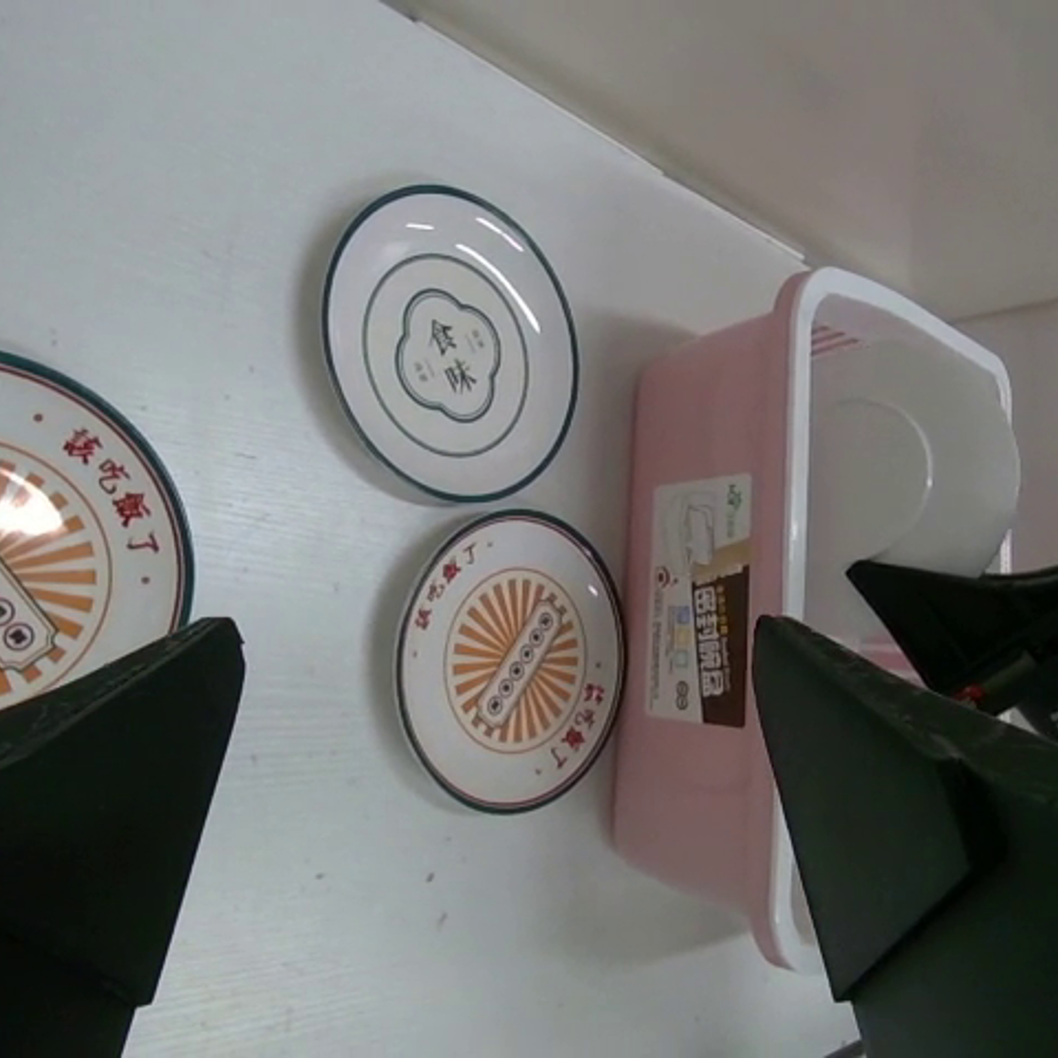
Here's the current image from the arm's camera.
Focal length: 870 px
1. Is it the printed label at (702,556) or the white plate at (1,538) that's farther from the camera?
printed label
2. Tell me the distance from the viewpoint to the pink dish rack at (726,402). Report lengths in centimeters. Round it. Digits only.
53
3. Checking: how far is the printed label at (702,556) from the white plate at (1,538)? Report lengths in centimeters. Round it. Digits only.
37
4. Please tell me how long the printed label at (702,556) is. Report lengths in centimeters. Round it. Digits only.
15
